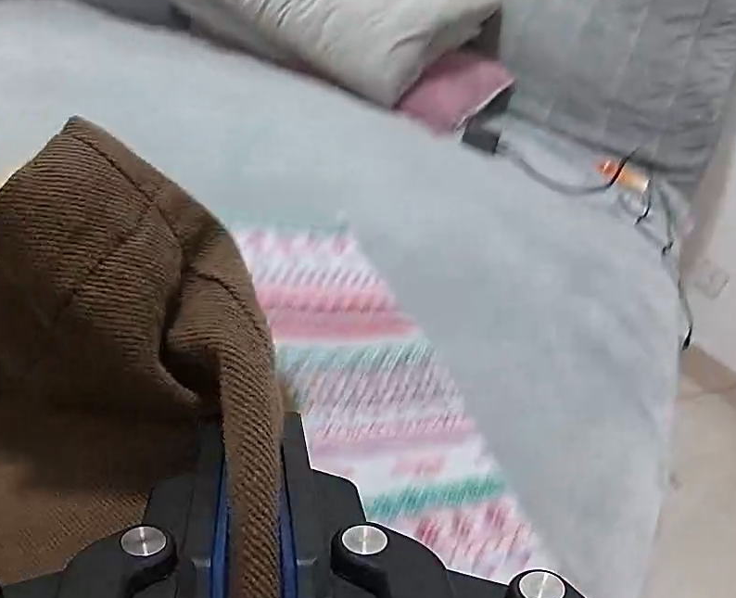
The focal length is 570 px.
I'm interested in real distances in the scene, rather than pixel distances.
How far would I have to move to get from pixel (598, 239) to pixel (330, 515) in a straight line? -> 0.859 meters
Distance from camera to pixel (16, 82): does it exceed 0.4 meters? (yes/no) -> yes
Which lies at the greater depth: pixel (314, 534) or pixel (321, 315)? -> pixel (321, 315)
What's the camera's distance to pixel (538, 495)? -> 0.375 meters
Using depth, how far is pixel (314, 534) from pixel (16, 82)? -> 0.873 meters
